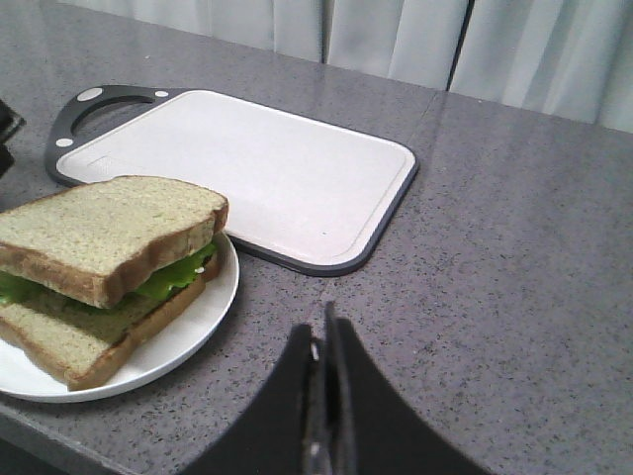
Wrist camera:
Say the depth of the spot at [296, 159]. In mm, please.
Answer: 501 mm.
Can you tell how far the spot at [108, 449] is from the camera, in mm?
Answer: 256 mm.
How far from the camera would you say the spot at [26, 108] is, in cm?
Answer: 54.2 cm.
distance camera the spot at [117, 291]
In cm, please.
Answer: 26.4 cm.
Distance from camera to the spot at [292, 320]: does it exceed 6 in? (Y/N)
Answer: Y.
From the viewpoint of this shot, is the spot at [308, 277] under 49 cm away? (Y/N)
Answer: Y.
